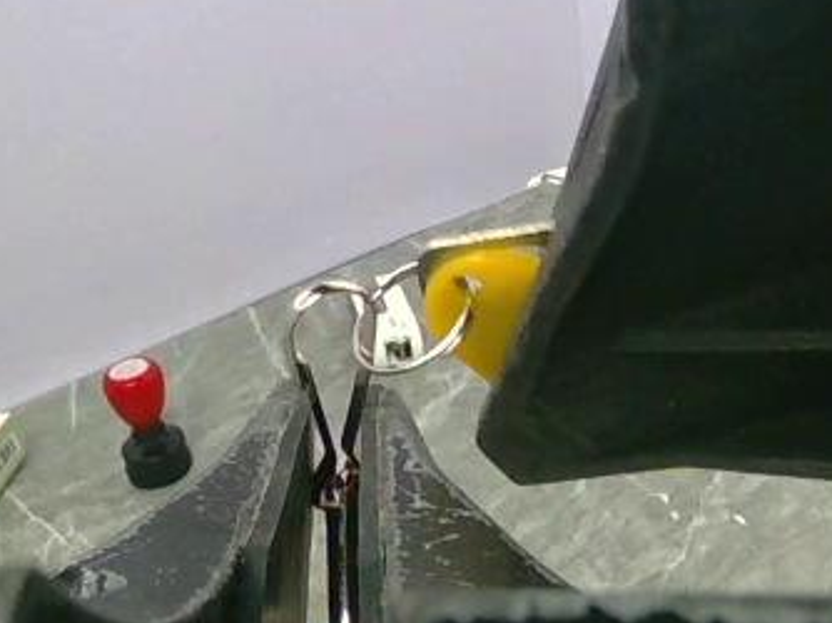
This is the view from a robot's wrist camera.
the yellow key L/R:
right
